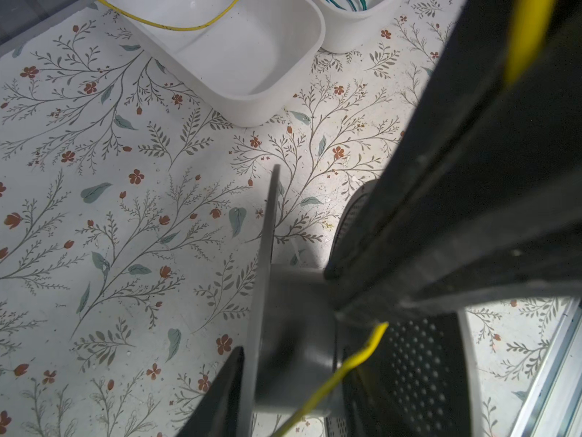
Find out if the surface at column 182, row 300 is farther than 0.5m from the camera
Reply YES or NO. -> NO
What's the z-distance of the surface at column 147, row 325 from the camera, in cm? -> It's roughly 24.7cm from the lens.
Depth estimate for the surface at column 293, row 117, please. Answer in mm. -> Maybe 322mm.
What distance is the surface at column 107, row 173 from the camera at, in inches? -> 11.2in.
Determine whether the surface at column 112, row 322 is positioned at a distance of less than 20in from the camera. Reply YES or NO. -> YES
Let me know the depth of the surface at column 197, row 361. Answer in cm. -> It's about 24.2cm away.
